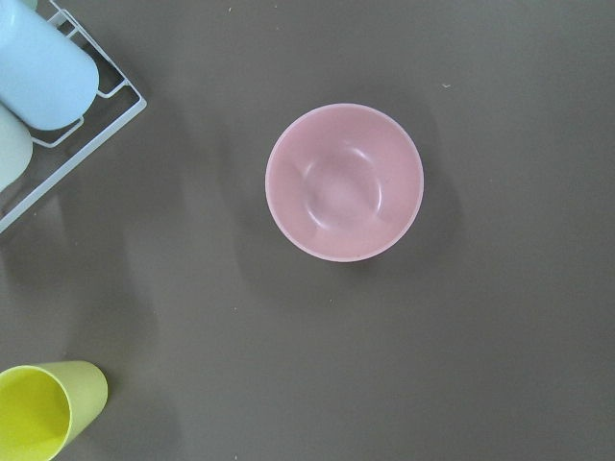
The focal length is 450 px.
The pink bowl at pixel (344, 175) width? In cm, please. ~13.4cm
